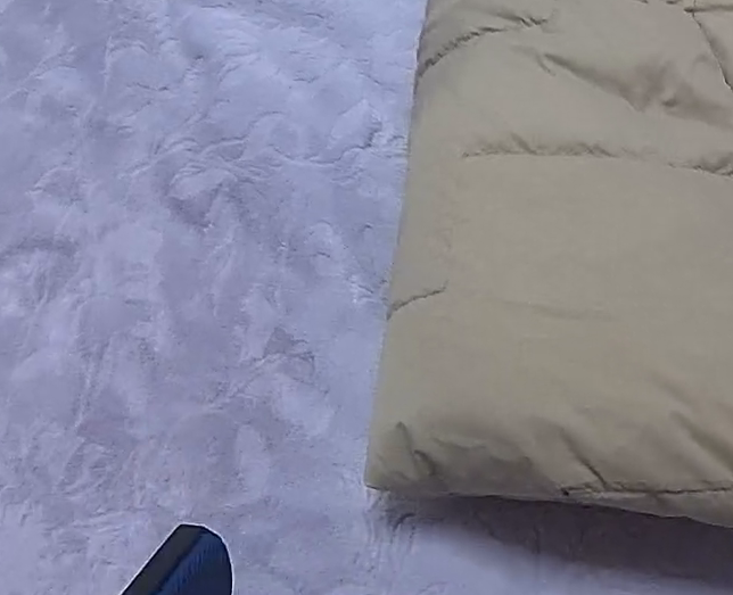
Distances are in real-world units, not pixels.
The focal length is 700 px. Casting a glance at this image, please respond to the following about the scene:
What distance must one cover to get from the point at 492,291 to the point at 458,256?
0.021 meters

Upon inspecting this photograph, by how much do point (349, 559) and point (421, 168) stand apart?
0.169 m

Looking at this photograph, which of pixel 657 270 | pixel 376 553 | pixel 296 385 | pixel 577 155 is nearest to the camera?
pixel 657 270

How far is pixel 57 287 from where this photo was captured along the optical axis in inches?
15.50

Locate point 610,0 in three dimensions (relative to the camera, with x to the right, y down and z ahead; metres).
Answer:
(0.105, -0.137, 0.284)

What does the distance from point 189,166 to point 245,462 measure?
0.191 m

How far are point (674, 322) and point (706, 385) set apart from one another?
0.024m

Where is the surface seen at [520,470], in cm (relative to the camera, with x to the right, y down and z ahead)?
(5.1, 5.8, 22.6)

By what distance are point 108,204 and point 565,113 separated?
0.942 ft

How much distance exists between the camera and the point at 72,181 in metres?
0.433

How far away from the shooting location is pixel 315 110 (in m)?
0.417

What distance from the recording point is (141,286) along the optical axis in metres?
0.385

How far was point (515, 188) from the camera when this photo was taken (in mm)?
256

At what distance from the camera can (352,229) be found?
0.375m

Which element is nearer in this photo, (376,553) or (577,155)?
(577,155)

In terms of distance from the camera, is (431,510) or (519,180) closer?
(519,180)

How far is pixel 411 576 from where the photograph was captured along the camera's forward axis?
28.4 centimetres

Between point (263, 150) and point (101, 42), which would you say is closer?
point (263, 150)

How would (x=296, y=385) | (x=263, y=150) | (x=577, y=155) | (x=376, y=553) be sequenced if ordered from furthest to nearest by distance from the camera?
(x=263, y=150) > (x=296, y=385) > (x=376, y=553) > (x=577, y=155)

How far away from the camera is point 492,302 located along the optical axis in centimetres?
24.0

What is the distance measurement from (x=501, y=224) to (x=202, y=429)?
0.178 meters

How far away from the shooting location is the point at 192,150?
42.5cm

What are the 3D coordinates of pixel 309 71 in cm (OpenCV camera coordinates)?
(-4.1, -14.4, 43.6)
